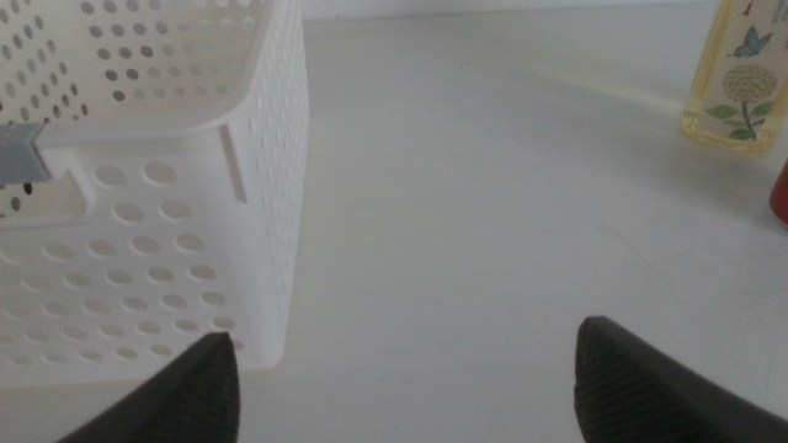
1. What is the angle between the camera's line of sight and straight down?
approximately 49°
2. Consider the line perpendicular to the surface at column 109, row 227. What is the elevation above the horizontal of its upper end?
approximately 3°
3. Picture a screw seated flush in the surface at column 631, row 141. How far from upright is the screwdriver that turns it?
approximately 0°
